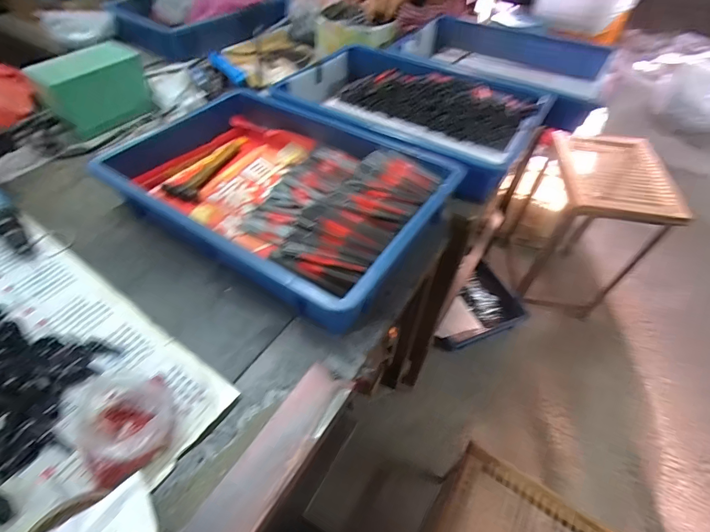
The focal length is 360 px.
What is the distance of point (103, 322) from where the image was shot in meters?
0.417

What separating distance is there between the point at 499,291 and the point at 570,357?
0.905 ft

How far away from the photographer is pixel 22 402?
343mm

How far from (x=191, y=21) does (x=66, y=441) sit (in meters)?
0.943

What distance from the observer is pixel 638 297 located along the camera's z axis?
1173mm

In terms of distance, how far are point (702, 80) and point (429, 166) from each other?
7.932 ft

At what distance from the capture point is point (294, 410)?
346 millimetres

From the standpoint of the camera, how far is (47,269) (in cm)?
47.0

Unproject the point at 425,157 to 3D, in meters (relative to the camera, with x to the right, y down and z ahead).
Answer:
(0.100, -0.152, 0.503)

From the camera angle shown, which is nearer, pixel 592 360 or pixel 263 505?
pixel 263 505

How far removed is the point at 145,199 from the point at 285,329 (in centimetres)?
29.2

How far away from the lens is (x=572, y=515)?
58.2 centimetres

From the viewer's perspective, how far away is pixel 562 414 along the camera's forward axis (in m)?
1.022

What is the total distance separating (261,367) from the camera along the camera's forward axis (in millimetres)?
378

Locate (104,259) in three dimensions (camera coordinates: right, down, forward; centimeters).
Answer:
(-33.9, -0.9, 48.4)

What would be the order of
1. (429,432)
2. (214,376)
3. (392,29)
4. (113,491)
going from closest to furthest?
1. (113,491)
2. (214,376)
3. (392,29)
4. (429,432)

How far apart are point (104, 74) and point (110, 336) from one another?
0.469 metres

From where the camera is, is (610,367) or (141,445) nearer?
(141,445)

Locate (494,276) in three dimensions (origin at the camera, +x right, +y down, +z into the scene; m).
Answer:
(0.456, 0.033, 1.171)

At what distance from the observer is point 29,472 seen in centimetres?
31.7

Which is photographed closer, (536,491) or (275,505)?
(275,505)

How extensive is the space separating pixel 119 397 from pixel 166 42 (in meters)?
0.830

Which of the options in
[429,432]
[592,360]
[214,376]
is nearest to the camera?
[214,376]
